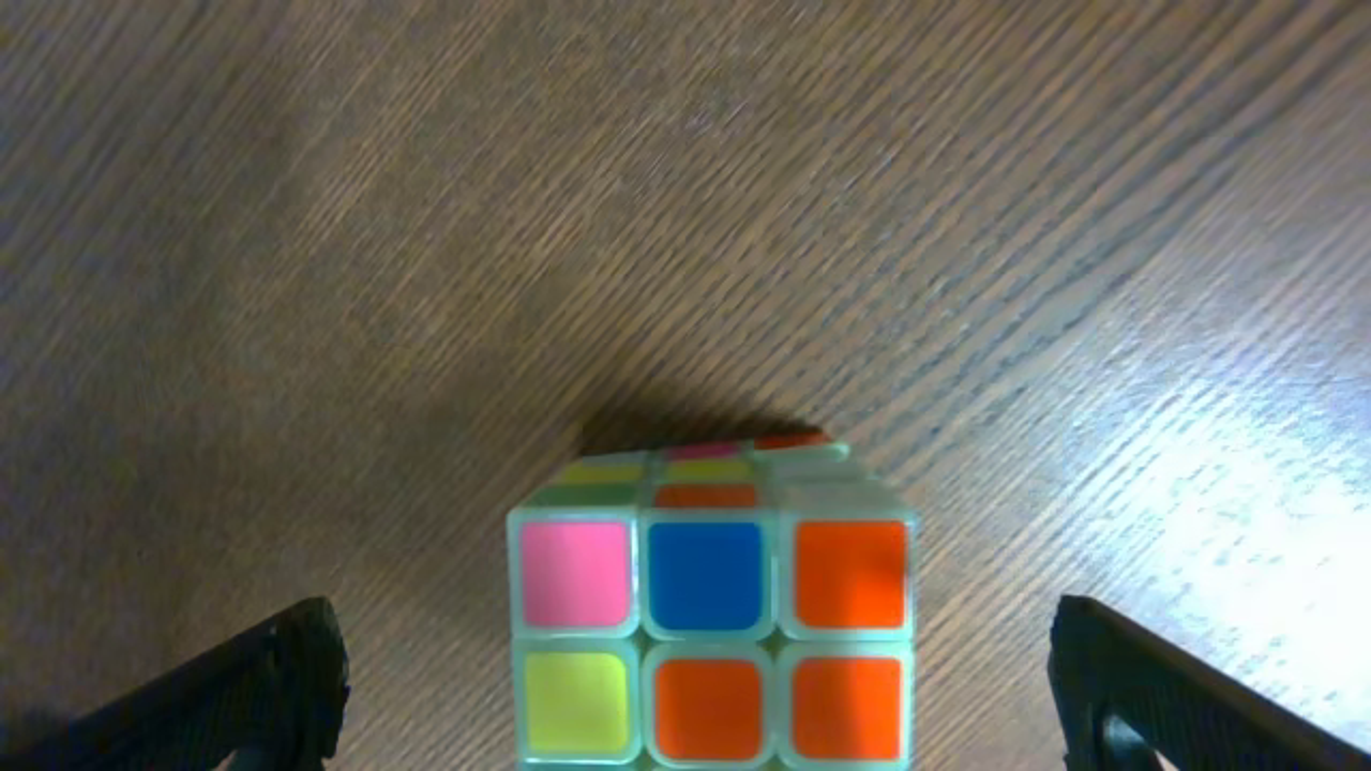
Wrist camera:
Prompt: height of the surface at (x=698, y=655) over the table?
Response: Around 2.3in

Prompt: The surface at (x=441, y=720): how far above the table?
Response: Around 0.0in

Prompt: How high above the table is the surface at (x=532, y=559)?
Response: Around 2.3in

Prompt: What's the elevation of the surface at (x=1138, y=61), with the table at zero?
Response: Around 0.0in

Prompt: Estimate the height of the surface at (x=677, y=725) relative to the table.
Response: Around 2.3in

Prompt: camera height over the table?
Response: Around 5.9in

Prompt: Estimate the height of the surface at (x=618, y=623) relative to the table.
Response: Around 2.3in

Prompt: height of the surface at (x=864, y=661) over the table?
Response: Around 2.3in

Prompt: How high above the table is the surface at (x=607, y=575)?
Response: Around 2.3in

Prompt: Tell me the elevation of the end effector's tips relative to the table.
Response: Around 2.3in

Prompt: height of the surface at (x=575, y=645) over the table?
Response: Around 2.3in

